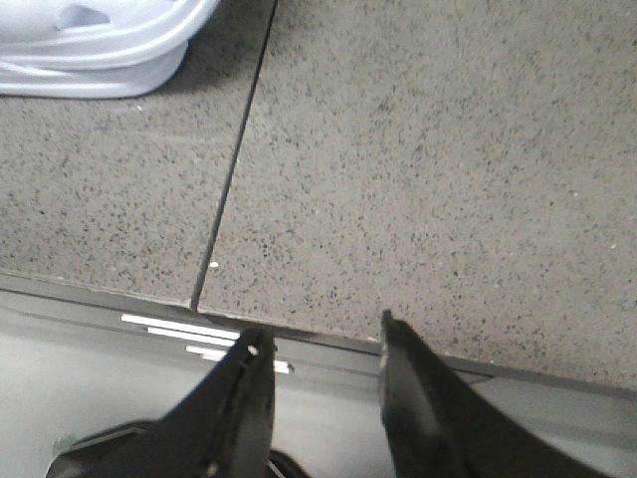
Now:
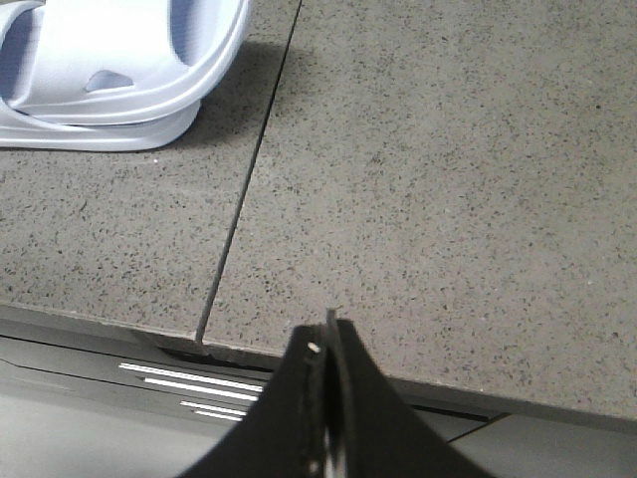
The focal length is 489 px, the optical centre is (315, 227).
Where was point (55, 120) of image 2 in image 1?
[26, 63]
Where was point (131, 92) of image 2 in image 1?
[109, 31]
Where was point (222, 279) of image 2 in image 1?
[217, 242]
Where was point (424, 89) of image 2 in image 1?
[439, 21]
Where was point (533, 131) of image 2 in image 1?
[561, 73]
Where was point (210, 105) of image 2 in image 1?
[198, 43]
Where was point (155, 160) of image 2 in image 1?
[140, 108]
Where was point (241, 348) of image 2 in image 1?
[238, 316]
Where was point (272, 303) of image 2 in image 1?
[270, 269]
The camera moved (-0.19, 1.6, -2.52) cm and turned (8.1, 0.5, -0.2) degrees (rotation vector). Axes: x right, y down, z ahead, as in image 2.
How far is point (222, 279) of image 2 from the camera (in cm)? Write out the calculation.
Match in image 1: (217, 242)
Lens distortion: small
With the camera's turn undone = (217, 242) rotated by (-8.1, -0.5, 0.2) degrees = (211, 312)
Parallax in y = 312 − 279 = 33 px
Pixels from centre = 312 − 227 = 85 px
Depth = (focal length × move down − pixels from centre × move ahead) ÷ parallax = (489 × 1.6 − 85 × (-2.52)) ÷ 33 = (782.4 − (-214.2)) ÷ 33 = 996.6 ÷ 33 = 30.2 cm
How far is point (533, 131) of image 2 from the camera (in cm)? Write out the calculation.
Match in image 1: (561, 73)
Lens distortion: small
With the camera's turn undone = (561, 73) rotated by (-8.1, -0.5, 0.2) degrees = (548, 148)
Parallax in y = 148 − 131 = 17 px
Pixels from centre = 148 − 227 = -79 px
Depth = (focal length × move down − pixels from centre × move ahead) ÷ parallax = (489 × 1.6 − (-79) × (-2.52)) ÷ 17 = (782.4 − 199.08) ÷ 17 = 583.32 ÷ 17 = 34.3 cm
